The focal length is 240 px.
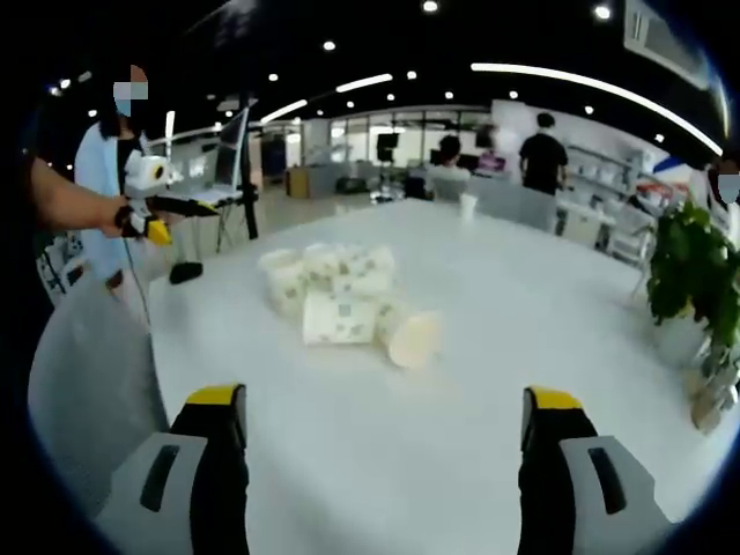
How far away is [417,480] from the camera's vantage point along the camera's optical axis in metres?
0.157

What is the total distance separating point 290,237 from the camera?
2.208 feet

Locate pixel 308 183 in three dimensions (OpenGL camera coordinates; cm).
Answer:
(-163.3, 215.4, -490.3)

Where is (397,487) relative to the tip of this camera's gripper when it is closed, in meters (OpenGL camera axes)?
(0.001, -0.117, -0.024)

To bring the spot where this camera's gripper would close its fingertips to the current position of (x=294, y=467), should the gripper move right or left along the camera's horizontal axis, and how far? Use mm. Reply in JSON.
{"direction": "left", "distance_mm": 90}

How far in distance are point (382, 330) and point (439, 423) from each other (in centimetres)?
12.3

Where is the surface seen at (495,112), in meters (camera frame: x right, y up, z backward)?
(2.295, 3.441, -3.735)

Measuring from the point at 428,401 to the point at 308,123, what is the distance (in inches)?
257.62

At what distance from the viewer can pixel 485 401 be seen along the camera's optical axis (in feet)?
0.751

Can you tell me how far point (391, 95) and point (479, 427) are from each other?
636.4 centimetres

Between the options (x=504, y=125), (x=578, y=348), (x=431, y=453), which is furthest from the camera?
(x=504, y=125)

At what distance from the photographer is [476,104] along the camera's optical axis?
4.147 meters

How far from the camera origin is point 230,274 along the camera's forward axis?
0.469 metres

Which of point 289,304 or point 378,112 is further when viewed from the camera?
point 378,112

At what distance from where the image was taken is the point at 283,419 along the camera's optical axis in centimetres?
20.5

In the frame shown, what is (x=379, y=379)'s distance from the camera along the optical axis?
0.261 m

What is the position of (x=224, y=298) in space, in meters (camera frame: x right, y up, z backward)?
(-0.293, -0.032, -0.387)

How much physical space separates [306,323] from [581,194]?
5.050 meters

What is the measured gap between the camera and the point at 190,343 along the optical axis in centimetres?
27.7

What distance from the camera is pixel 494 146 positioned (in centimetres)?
251.6

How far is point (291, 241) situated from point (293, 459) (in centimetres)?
58.3

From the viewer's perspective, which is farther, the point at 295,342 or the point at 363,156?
the point at 363,156

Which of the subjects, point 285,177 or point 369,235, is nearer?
point 369,235

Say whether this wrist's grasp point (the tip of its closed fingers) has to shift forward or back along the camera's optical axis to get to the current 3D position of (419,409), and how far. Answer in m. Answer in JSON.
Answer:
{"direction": "forward", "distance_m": 0.098}

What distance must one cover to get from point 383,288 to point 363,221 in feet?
1.753

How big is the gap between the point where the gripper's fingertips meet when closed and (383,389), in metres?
0.137

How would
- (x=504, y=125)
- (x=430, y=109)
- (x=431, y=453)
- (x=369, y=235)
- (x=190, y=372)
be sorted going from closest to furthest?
(x=431, y=453)
(x=190, y=372)
(x=369, y=235)
(x=504, y=125)
(x=430, y=109)
